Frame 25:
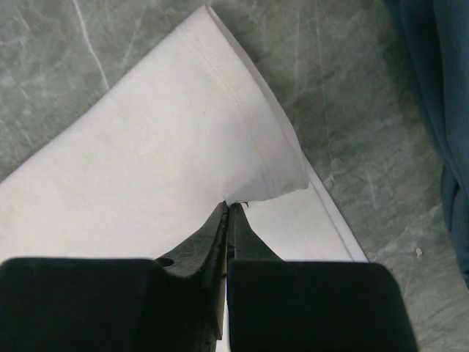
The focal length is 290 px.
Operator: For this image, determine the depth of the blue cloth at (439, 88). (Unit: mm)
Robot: 141mm from the camera.
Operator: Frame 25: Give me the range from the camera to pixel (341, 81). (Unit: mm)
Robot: Roughly 160mm.
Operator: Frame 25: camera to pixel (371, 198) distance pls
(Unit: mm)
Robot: About 183mm.
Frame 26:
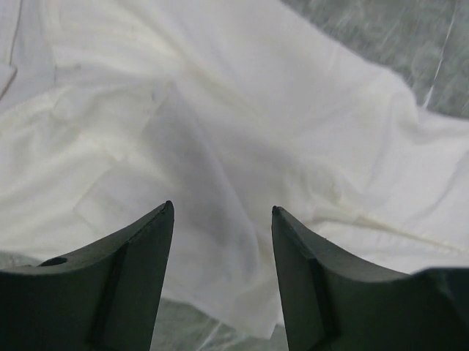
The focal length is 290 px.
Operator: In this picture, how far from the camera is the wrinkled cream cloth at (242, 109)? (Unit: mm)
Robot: Roughly 220mm.
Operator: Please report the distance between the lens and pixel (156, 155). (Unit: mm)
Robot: Roughly 210mm from the viewpoint.
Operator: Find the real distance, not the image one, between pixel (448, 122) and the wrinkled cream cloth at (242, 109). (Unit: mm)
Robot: It comes to 207mm.
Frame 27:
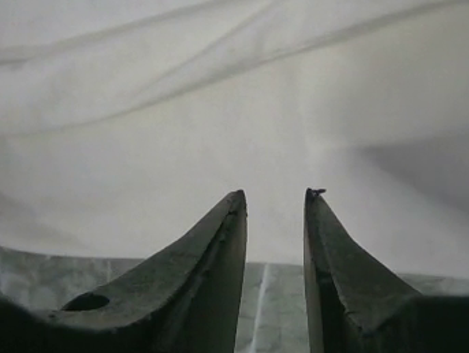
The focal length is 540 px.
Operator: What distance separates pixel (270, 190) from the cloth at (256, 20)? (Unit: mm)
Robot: 61mm
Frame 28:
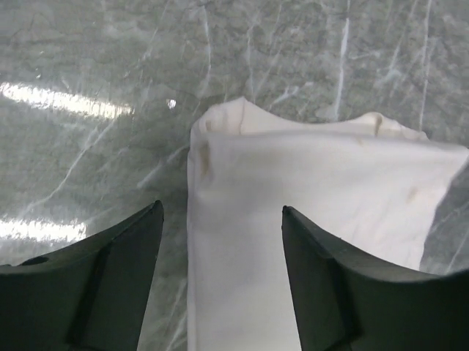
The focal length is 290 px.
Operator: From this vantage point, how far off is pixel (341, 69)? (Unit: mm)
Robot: It's 255mm away.
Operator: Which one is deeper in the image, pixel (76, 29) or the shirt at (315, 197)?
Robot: The shirt at (315, 197) is deeper.
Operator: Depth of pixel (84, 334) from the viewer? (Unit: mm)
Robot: It's 75mm away.
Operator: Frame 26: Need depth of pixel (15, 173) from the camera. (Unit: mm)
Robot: Roughly 189mm.
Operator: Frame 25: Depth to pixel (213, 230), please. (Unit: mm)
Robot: 104mm or so.
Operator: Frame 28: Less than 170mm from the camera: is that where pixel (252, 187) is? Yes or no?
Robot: no
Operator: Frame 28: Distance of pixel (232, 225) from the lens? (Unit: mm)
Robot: Roughly 228mm from the viewpoint.
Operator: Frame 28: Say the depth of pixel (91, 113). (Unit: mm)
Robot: 193mm, roughly.
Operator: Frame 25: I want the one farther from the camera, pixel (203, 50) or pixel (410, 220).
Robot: That's pixel (410, 220).
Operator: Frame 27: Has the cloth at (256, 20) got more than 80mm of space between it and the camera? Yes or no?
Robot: yes
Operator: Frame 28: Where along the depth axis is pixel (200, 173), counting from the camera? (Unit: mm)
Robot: Estimated at 217mm.
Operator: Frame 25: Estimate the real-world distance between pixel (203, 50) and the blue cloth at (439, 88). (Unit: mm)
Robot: Straight line: 122mm.
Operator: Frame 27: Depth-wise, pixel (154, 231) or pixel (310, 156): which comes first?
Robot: The closer one is pixel (310, 156).
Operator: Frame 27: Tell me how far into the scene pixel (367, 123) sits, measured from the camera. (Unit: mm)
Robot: I'd say 167mm.
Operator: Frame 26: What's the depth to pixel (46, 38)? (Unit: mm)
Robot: It's about 179mm away.
